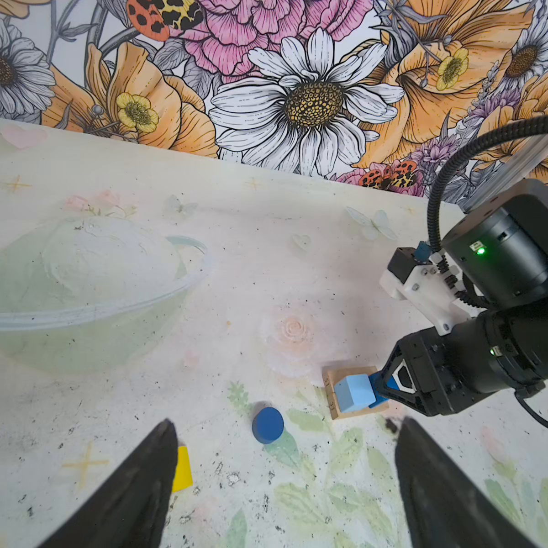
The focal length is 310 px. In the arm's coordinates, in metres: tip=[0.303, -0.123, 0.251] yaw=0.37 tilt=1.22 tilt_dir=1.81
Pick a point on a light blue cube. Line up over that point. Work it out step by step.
Light blue cube: at (352, 391)
Spot straight below the gripper: (187, 517)
Error right in the picture ≈ 0.149 m
Error up in the picture ≈ 0.102 m
Picture right, in the arm's axes = (cos(yaw), sin(yaw)) = (cos(0.37), sin(0.37)) = (0.932, 0.362)
Picture up, in the arm's axes = (-sin(yaw), cos(yaw)) = (-0.362, 0.932)
Move = error right · picture right + error up · picture up = 0.149 · (0.932, 0.362) + 0.102 · (-0.362, 0.932) = (0.102, 0.149) m
New position = tip + move = (0.303, -0.123) + (0.102, 0.149) = (0.405, 0.026) m
Length of the move = √(0.102² + 0.149²) = 0.181 m
Lined up before the move (within 0.02 m)? 0.181 ≥ 0.02, so no
